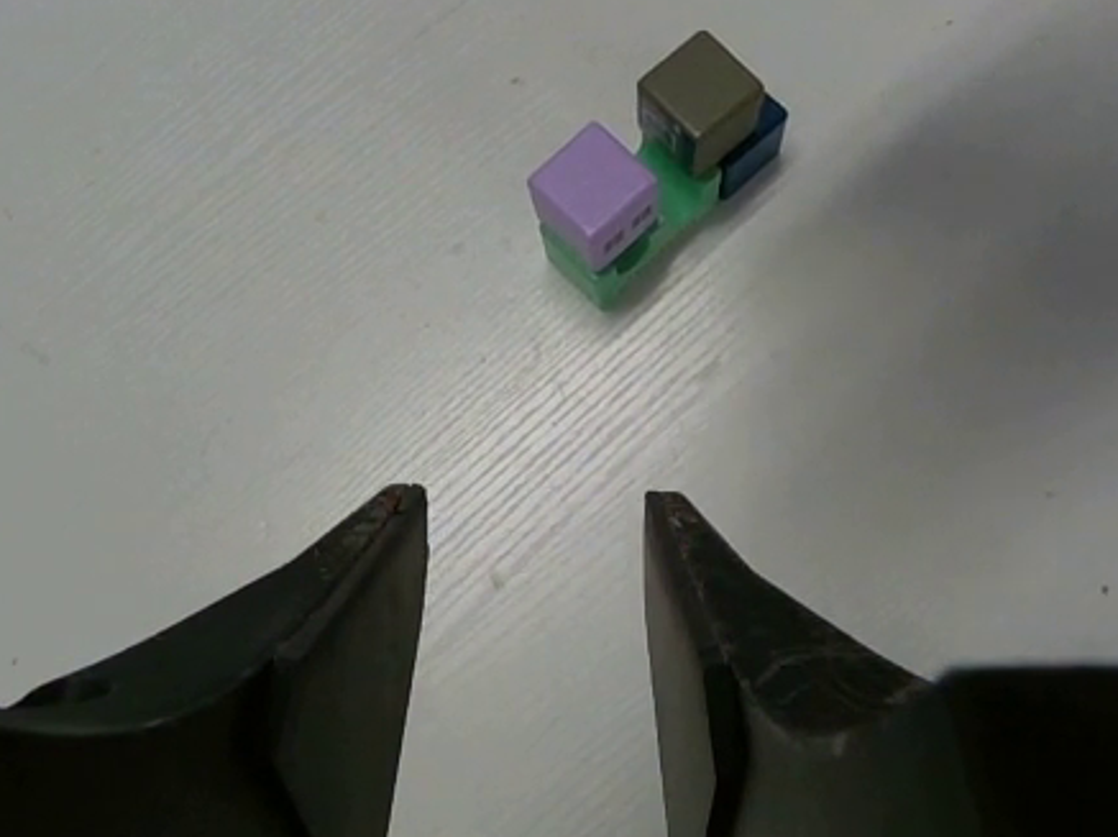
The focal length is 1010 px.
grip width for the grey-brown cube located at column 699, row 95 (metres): 0.04
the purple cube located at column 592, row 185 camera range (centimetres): 31
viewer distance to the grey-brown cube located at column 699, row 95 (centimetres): 31
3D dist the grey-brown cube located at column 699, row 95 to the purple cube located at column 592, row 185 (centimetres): 4
